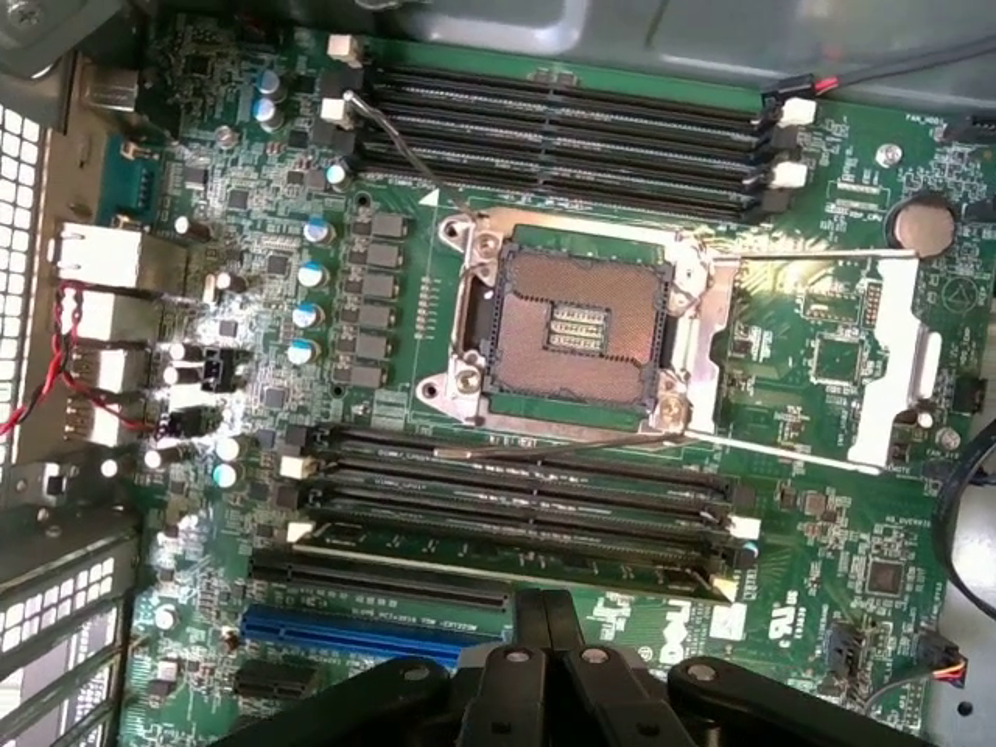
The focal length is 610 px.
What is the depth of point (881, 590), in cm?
21.4
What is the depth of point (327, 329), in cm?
21.4
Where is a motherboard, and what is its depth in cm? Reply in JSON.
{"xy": [721, 287], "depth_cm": 20.1}
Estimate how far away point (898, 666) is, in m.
0.216
